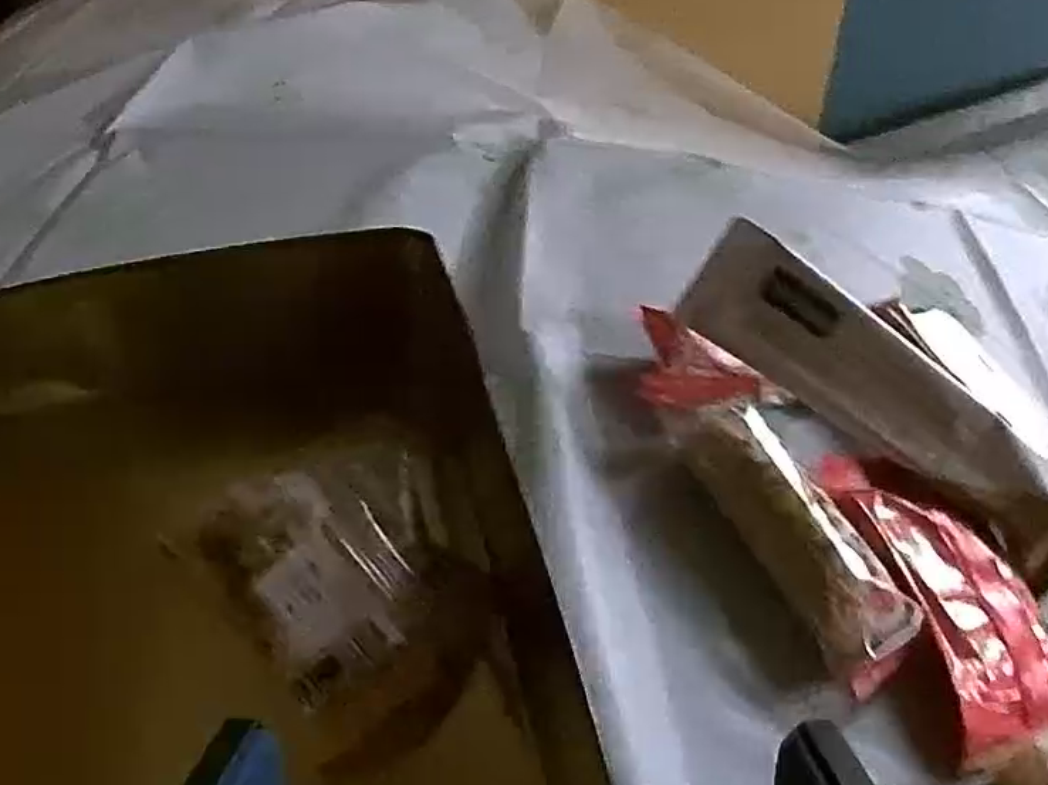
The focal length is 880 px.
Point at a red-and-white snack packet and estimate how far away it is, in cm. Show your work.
Location: (700, 391)
Endpoints: (729, 519), (802, 468)
Apparent span = sqrt((802 - 729)^2 + (519 - 468)^2) = 89 px
Real span: about 2.7 cm
Distance = focal length * real span / apparent span = 880 * 2.7 / 89 = 26.7 cm
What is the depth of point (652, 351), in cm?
32.4
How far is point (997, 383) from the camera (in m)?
0.319
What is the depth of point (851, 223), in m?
0.410
